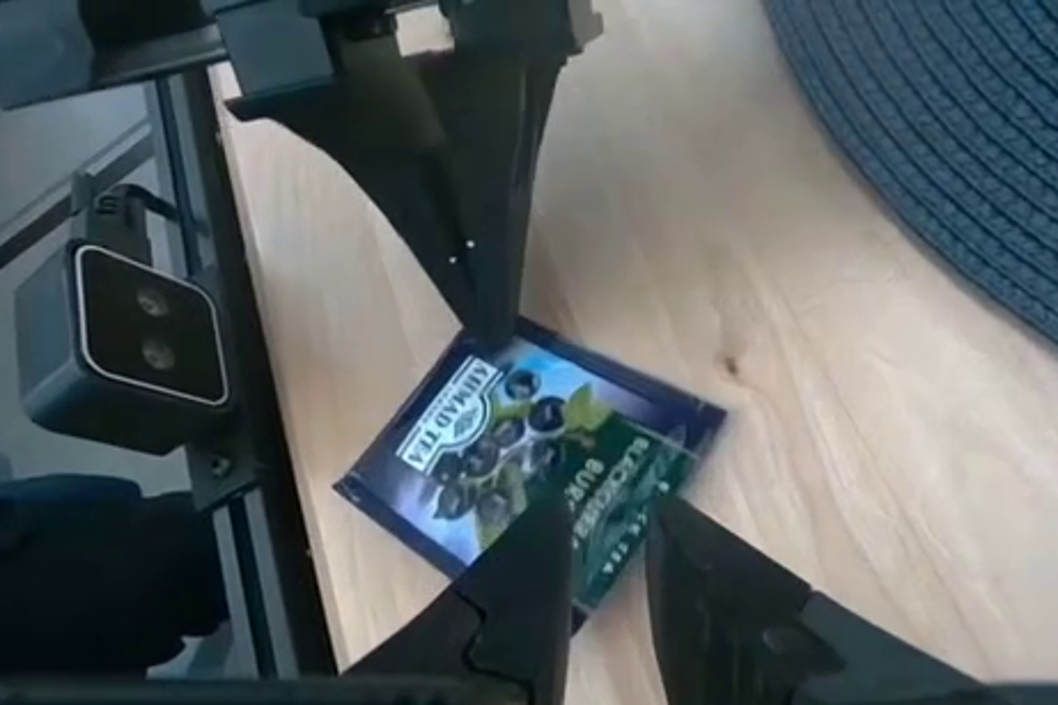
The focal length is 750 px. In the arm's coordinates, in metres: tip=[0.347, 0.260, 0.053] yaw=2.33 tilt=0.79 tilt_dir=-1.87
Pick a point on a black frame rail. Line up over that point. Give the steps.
Black frame rail: at (249, 460)
Where the gripper would land: (718, 571)
Offset right in the picture ≈ -0.130 m
Offset up in the picture ≈ 0.035 m
Picture right, in the arm's axes = (cos(yaw), sin(yaw)) = (cos(2.33), sin(2.33)) = (-0.688, 0.725)
Picture up, in the arm's axes = (-sin(yaw), cos(yaw)) = (-0.725, -0.688)
Move = offset right · picture right + offset up · picture up = -0.130 · (-0.688, 0.725) + 0.035 · (-0.725, -0.688) = (0.064, -0.118) m
Goal = tip + move = (0.347, 0.260) + (0.064, -0.118) = (0.411, 0.142) m
Length of the move = √(0.064² + (-0.118)²) = 0.134 m
Lined up already (within 0.02 m)? 0.134 ≥ 0.02, so no
